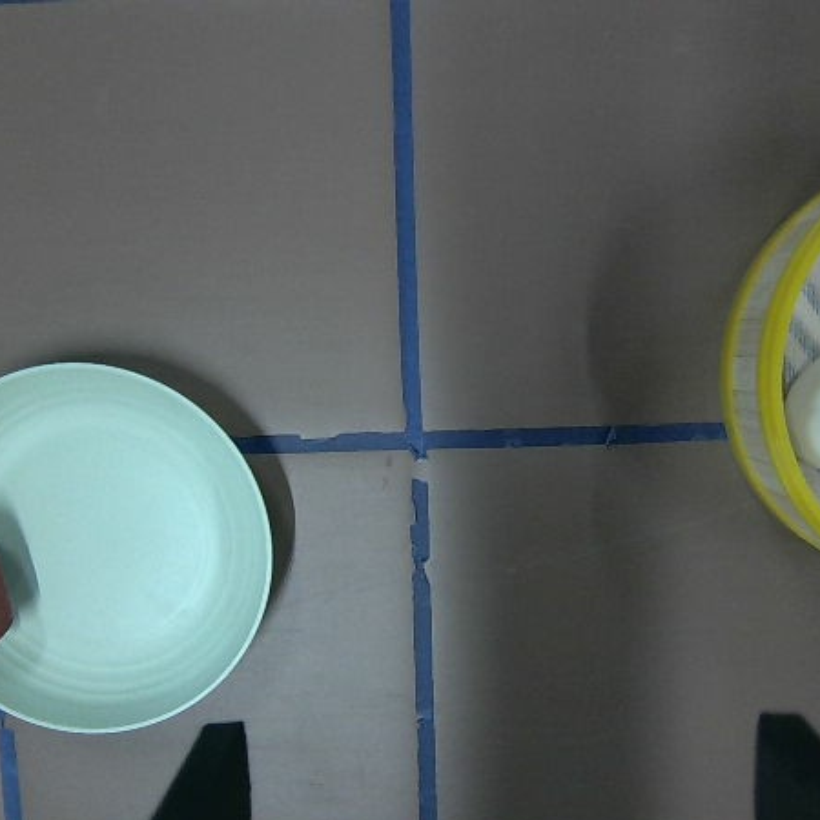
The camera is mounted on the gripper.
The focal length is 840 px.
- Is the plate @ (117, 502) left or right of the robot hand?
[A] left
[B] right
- [A] left
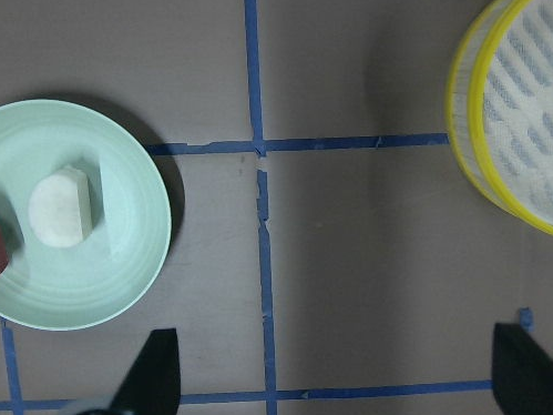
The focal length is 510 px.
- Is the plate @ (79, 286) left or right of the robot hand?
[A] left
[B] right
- [A] left
